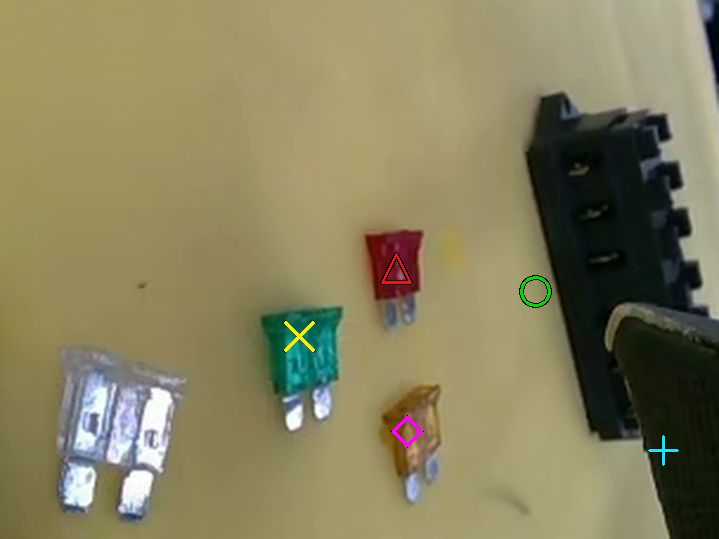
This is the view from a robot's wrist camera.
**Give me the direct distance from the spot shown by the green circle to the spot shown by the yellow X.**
Around 5 inches, point to point.

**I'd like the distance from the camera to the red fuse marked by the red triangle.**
I'd estimate 7 inches.

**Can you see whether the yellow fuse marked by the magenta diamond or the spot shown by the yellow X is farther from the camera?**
Looks like the yellow fuse marked by the magenta diamond.

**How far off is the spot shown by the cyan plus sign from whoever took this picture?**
Somewhere near 4 inches.

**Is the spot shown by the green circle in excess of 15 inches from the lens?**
No.

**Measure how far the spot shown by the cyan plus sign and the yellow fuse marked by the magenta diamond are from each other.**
Roughly 3 inches.

